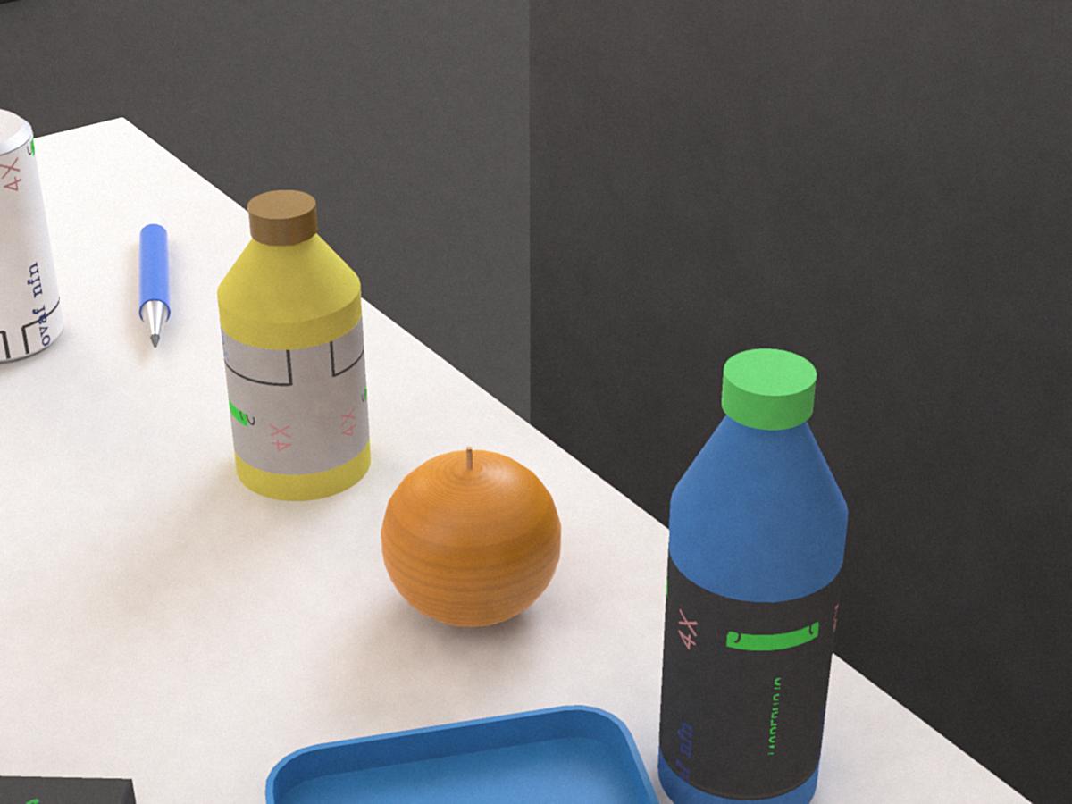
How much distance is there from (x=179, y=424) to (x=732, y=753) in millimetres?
373

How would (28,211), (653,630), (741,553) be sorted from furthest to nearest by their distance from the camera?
1. (28,211)
2. (653,630)
3. (741,553)

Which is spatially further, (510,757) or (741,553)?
(510,757)

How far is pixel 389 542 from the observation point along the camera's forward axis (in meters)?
0.706

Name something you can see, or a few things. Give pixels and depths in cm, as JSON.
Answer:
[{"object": "marker", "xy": [154, 275], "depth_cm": 96.6}]

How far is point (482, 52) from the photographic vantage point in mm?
3038

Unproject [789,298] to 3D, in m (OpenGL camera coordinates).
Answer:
(0.181, 0.074, -1.231)

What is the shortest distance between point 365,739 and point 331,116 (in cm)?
223.7

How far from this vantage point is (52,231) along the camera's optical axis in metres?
1.051

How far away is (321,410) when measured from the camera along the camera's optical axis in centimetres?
78.5

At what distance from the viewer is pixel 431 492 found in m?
0.698

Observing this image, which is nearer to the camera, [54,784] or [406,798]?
[54,784]

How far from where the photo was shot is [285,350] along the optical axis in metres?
0.765

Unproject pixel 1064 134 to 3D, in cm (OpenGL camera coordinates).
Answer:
(30.2, 15.3, -98.4)

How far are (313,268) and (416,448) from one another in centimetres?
12.3

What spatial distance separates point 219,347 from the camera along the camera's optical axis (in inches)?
36.63

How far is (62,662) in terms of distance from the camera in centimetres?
71.0

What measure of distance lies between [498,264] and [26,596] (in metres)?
1.626
